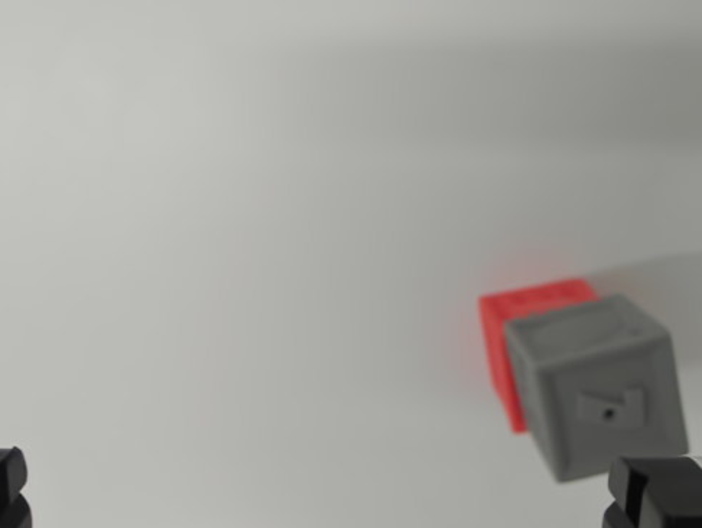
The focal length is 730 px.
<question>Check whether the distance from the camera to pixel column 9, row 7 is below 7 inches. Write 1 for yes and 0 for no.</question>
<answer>0</answer>
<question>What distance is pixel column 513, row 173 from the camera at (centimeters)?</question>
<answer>37.9 centimeters.</answer>
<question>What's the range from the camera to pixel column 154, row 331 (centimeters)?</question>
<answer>40.1 centimeters.</answer>
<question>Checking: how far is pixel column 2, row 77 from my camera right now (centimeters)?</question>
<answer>36.6 centimeters.</answer>
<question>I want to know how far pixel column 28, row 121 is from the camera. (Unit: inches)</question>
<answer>14.6 inches.</answer>
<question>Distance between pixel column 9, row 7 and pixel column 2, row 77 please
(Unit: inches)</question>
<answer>1.3 inches.</answer>
